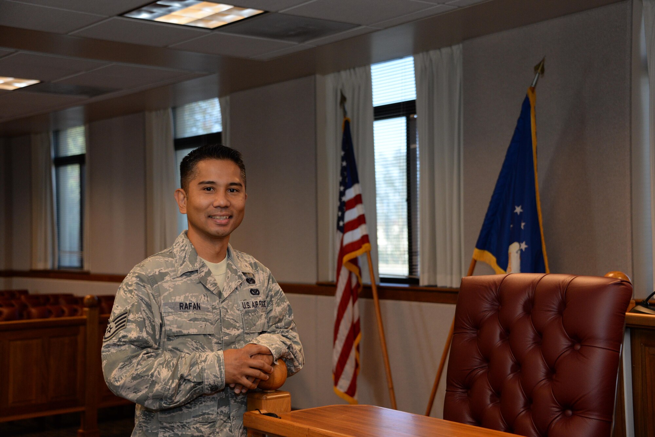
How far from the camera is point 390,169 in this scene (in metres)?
5.96

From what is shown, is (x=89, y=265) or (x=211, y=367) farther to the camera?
(x=89, y=265)

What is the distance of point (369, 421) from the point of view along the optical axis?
183cm

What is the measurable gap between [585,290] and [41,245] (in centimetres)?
910

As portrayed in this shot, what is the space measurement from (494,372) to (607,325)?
41 centimetres

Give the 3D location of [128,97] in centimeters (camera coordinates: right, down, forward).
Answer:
(-209, -127, 726)

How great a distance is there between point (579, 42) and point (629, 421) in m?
2.72

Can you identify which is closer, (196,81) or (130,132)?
(196,81)

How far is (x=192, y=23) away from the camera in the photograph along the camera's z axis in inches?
177

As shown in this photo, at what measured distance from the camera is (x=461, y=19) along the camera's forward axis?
457 cm

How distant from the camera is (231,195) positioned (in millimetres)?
2066

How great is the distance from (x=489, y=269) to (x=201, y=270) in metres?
3.28

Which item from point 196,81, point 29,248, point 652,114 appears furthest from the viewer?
point 29,248

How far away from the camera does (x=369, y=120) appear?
5.92 m

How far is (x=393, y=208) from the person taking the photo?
591 centimetres

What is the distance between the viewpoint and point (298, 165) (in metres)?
6.46

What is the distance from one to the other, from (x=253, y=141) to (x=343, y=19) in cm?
268

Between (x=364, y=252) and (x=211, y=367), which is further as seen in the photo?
(x=364, y=252)

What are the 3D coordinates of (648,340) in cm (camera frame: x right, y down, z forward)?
(122, 46, 263)

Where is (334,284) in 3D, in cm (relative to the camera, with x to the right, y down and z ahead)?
(6, 58, 608)

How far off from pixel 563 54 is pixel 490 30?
559 millimetres

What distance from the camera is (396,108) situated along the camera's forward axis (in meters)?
5.90

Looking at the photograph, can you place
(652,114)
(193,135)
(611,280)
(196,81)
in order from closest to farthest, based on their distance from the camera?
(611,280) < (652,114) < (196,81) < (193,135)
